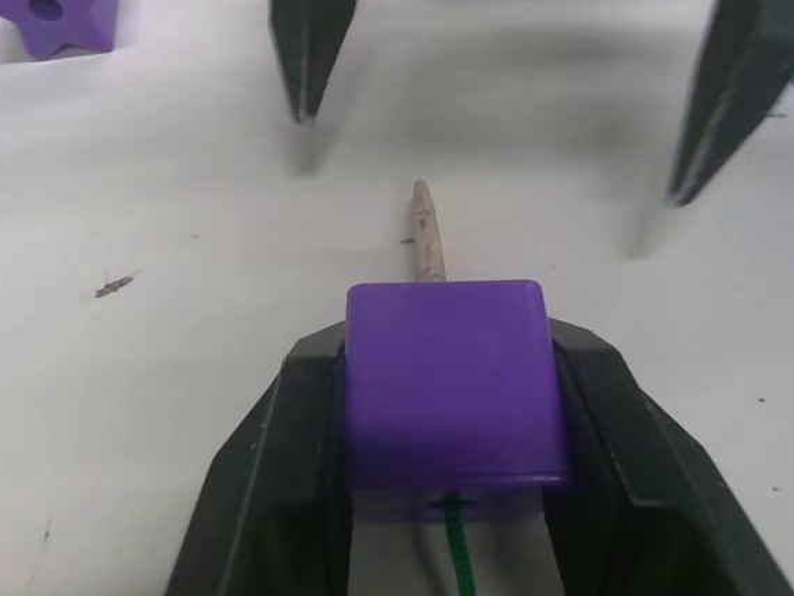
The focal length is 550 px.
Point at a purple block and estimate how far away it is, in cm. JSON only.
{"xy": [452, 381], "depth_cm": 7.1}
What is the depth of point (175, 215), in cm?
11.8
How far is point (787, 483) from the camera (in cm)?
8.6
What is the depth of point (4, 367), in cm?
10.0
